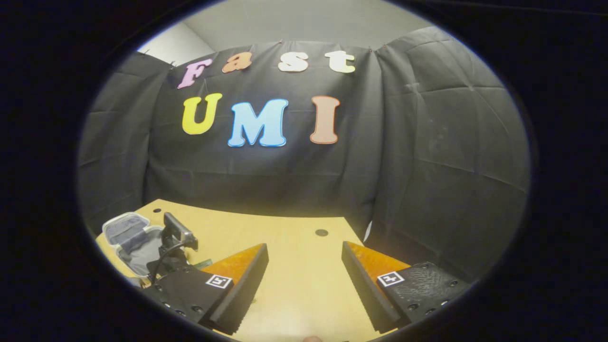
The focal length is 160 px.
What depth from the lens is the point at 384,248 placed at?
58.8cm

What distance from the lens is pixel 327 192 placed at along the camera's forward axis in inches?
30.78

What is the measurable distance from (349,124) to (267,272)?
0.802m

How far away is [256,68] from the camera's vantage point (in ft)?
2.095

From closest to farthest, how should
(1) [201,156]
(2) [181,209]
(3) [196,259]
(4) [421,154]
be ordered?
(3) [196,259], (4) [421,154], (2) [181,209], (1) [201,156]

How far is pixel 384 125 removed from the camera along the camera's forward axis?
0.671 metres

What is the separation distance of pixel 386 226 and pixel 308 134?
64.7cm

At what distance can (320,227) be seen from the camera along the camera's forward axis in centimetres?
59.5

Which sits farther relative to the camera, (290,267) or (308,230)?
(308,230)

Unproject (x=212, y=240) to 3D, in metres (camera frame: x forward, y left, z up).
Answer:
(0.431, 0.342, -0.270)

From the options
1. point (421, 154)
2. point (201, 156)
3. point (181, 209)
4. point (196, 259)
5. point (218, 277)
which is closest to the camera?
point (218, 277)

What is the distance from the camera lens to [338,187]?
780 millimetres

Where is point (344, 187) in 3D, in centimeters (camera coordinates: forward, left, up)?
(77.2, -20.5, -7.2)

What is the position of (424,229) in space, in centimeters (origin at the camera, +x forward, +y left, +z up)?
(40.7, -46.3, -23.7)

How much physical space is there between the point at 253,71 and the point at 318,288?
44.94 inches

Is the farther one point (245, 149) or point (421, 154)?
point (245, 149)

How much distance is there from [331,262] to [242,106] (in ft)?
2.928

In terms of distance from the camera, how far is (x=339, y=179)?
2.532ft

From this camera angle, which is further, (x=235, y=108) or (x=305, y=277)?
(x=235, y=108)

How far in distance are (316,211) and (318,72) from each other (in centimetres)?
89.3

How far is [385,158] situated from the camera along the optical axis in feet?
2.177

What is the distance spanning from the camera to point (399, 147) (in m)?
0.584

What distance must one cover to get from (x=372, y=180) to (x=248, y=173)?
0.646m
